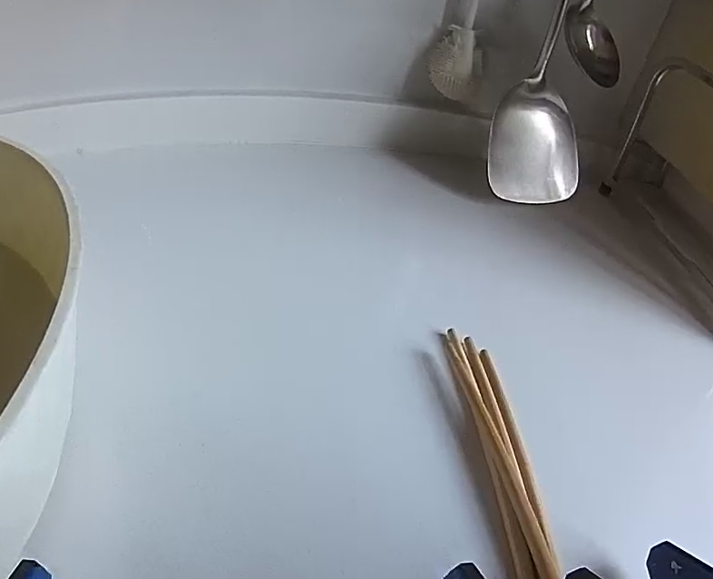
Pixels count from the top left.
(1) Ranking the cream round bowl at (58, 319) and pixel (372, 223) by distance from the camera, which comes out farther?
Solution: Farther: pixel (372, 223)
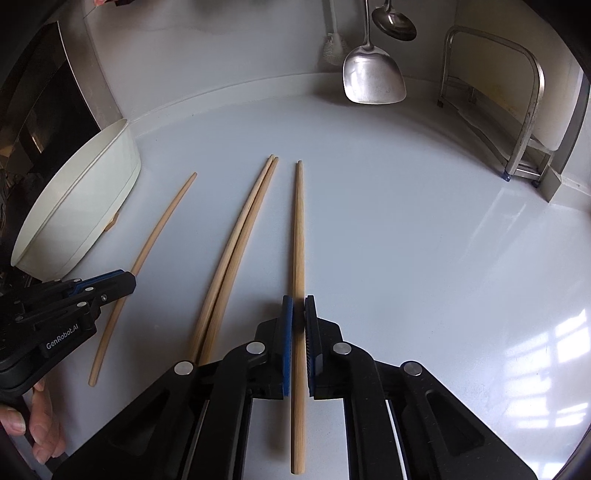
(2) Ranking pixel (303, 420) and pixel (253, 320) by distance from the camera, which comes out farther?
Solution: Farther: pixel (253, 320)
